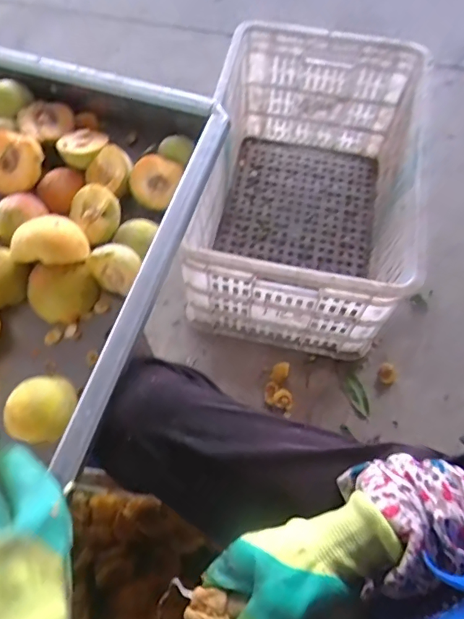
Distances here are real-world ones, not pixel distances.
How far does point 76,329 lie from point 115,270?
0.07 m

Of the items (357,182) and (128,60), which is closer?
(357,182)

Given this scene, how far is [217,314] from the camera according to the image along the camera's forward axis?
0.82m

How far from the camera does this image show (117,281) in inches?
17.59

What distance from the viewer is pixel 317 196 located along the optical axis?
3.336ft

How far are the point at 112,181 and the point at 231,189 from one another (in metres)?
0.55

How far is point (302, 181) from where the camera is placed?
1039 millimetres

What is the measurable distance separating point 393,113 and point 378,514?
35.35 inches

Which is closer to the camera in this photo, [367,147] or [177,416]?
[177,416]

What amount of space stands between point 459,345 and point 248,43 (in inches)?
28.94

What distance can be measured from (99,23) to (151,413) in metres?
1.34

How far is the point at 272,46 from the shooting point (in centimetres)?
90.0

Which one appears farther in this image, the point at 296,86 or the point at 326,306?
the point at 296,86

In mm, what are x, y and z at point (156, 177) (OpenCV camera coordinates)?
(-79, -138, 489)

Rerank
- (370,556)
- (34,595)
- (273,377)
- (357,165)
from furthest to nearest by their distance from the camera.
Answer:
(357,165) > (273,377) > (370,556) > (34,595)

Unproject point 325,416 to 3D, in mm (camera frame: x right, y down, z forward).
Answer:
(164, 189, 823)

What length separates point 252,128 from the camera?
109.0 centimetres

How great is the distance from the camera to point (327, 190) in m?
1.02

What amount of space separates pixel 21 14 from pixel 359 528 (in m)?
1.59

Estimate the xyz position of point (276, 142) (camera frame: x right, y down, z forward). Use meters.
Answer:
(0.104, -0.389, 1.086)

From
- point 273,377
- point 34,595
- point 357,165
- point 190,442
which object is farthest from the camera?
point 357,165

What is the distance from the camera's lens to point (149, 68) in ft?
3.94

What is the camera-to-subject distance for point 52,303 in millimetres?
454
